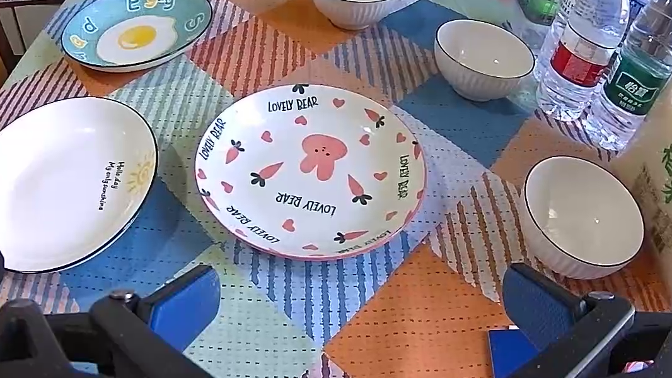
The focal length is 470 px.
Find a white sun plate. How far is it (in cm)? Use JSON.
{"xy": [57, 182], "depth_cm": 37.8}
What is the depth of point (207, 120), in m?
0.47
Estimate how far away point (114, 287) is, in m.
0.33
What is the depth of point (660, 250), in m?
0.38
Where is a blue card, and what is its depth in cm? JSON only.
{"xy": [509, 349], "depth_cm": 33.1}
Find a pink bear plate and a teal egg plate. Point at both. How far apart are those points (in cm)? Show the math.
Pink bear plate: at (309, 169), depth: about 43.0 cm
Teal egg plate: at (135, 27), depth: about 55.8 cm
Difference in the image plane: about 31.4 cm
Depth difference = 55.8 - 43.0 = 12.8 cm
Straight-line distance = sqrt(difference in the image plane^2 + depth difference^2) = sqrt(31.4^2 + 12.8^2) = 33.9 cm
